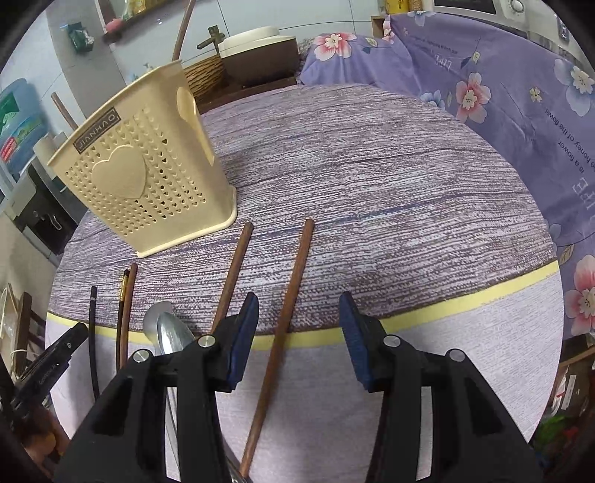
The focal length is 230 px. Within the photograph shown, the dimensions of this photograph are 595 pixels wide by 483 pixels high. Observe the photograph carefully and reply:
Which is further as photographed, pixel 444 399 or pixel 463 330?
pixel 463 330

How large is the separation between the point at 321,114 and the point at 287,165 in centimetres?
14.0

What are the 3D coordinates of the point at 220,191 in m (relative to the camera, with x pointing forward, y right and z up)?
(0.194, -0.070, 0.043)

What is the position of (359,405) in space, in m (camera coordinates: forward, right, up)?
(0.103, 0.035, -0.096)

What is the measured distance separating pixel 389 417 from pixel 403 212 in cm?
16.3

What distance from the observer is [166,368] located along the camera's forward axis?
6.3cm

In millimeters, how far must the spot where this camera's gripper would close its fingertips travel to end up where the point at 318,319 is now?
24

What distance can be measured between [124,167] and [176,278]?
4.34 inches

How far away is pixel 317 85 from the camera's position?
0.414m

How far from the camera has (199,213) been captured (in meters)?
0.195

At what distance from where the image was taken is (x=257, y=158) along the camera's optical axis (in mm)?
277

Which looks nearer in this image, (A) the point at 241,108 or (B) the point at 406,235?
(B) the point at 406,235

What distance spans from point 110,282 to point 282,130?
31.3 cm

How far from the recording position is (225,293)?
0.165 metres

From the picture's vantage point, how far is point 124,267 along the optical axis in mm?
215

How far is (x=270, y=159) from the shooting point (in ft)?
0.874

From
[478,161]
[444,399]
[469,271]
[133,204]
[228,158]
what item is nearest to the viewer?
[444,399]

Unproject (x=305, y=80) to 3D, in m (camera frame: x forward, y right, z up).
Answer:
(0.570, 0.024, 0.482)

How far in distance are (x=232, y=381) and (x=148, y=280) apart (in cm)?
18.4

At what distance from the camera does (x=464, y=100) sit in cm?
41.5

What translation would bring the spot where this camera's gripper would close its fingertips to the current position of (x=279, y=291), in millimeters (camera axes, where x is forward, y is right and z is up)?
(32, -14, -1)

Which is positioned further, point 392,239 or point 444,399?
point 392,239

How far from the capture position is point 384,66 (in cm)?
52.4

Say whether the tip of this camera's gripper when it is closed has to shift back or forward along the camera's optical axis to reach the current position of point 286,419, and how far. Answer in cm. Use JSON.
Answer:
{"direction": "back", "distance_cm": 2.3}

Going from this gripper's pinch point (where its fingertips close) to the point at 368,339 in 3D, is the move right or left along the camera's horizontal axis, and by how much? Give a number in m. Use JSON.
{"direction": "right", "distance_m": 0.026}

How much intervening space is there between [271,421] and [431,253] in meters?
0.159

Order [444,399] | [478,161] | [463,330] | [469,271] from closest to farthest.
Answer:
[444,399] → [463,330] → [469,271] → [478,161]
